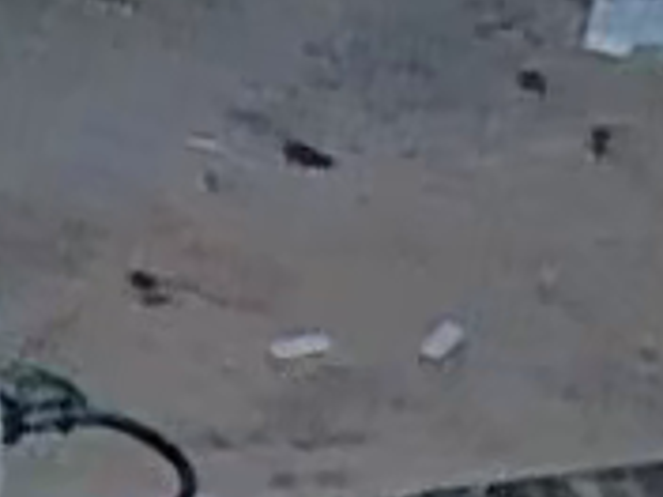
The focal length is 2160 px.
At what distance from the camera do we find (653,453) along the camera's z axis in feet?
6.406

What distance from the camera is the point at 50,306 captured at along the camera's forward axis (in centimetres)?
214.0

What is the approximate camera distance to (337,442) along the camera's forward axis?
6.349 ft

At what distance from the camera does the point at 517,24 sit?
94.32 inches

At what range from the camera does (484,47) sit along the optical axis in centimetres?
238.6
